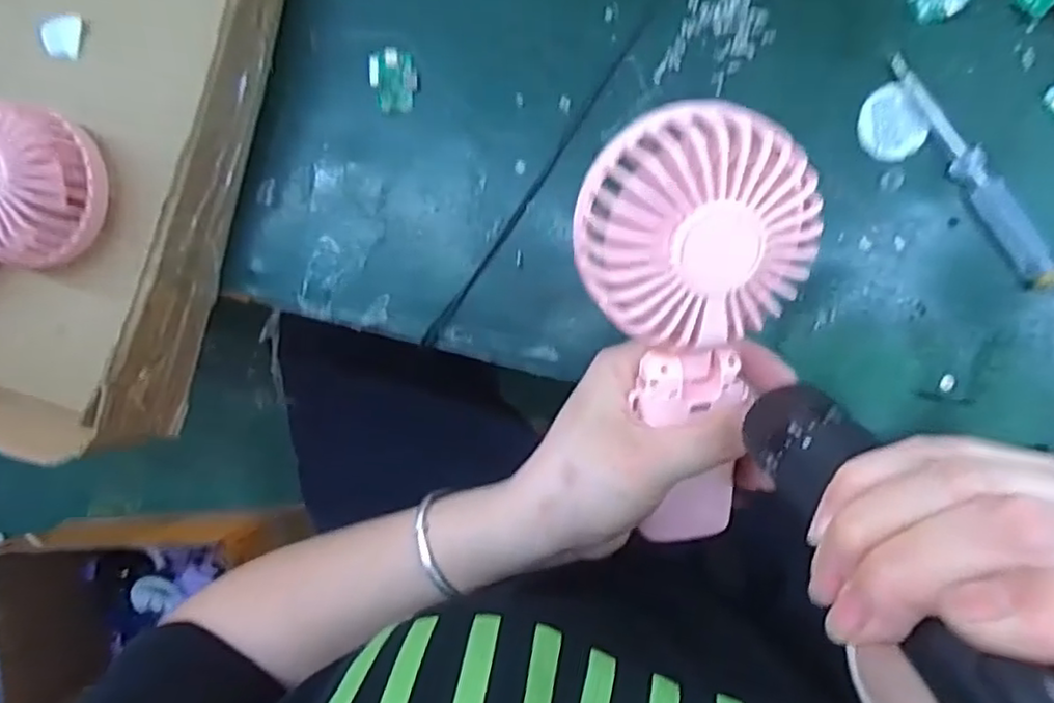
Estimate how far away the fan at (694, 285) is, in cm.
28.7
